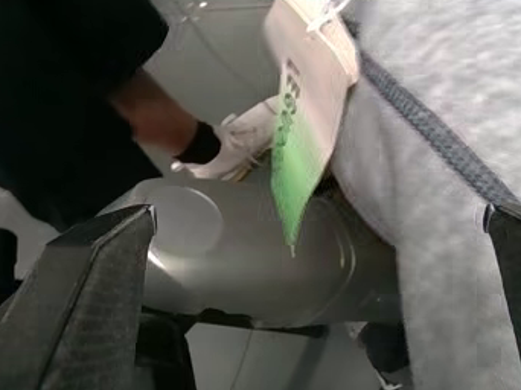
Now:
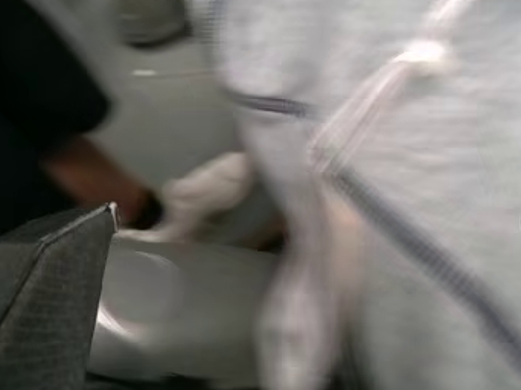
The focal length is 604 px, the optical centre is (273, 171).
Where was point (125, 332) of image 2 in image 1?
[172, 269]
